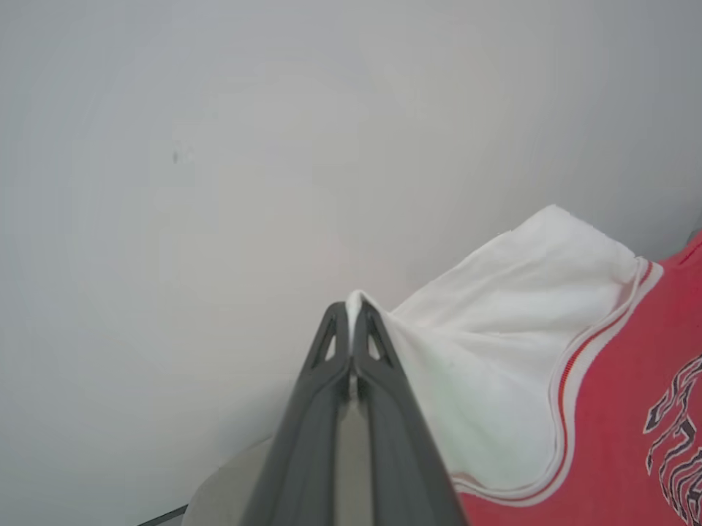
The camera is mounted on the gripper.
1. depth from camera for the surface at (x=692, y=193)
19.9 inches
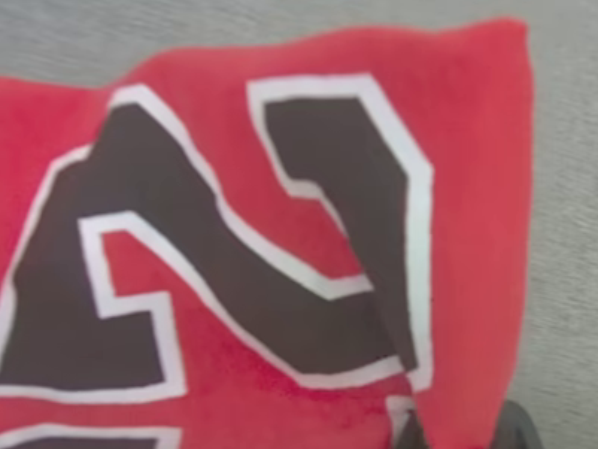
2. depth from camera for the surface at (x=469, y=3)
10.9 inches
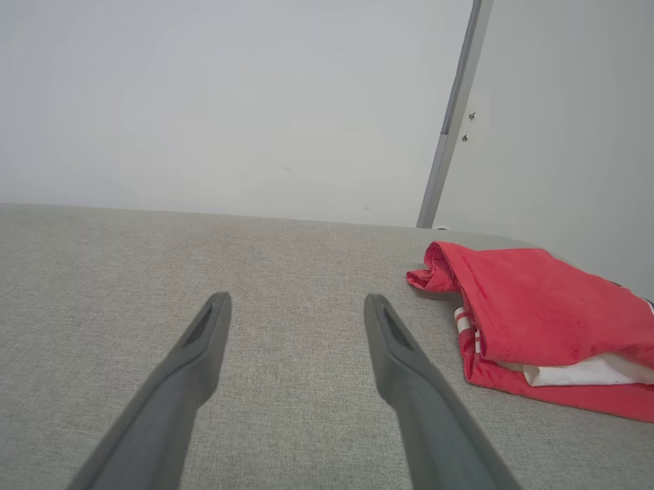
3. depth from camera for the garment near (x=546, y=320)
10.1 inches
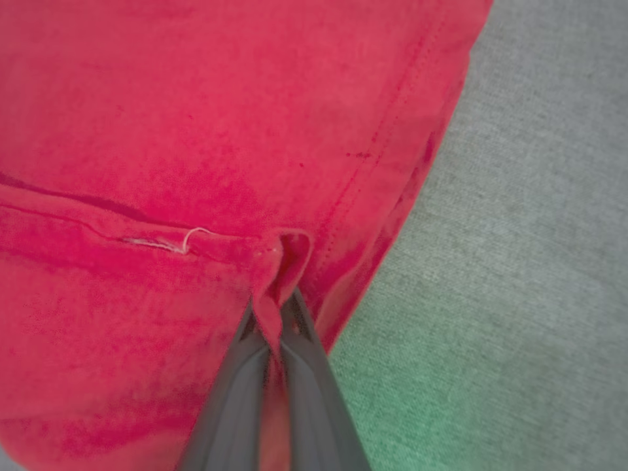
4. depth from camera for the surface at (x=218, y=129)
4.5 inches
